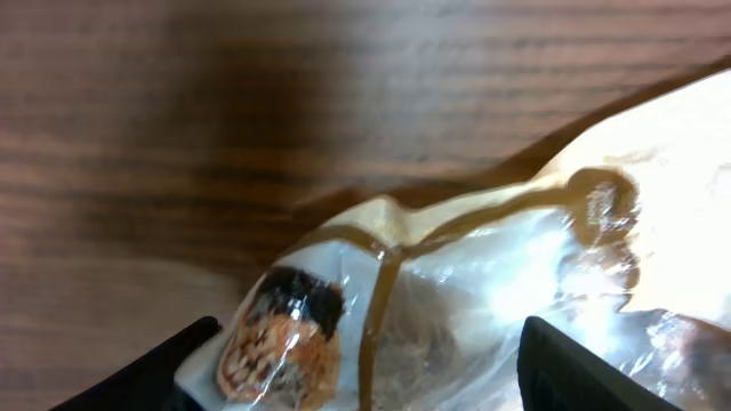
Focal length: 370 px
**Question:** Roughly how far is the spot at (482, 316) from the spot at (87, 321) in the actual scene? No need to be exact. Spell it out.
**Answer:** twelve centimetres

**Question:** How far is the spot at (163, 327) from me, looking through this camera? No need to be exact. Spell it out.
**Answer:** twelve centimetres

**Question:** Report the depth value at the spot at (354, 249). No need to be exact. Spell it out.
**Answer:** nine centimetres

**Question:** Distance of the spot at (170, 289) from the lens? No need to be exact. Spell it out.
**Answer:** eleven centimetres

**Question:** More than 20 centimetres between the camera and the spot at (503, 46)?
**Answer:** no

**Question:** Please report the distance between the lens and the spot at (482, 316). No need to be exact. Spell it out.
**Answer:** ten centimetres

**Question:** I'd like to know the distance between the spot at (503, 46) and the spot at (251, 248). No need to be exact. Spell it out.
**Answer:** nine centimetres

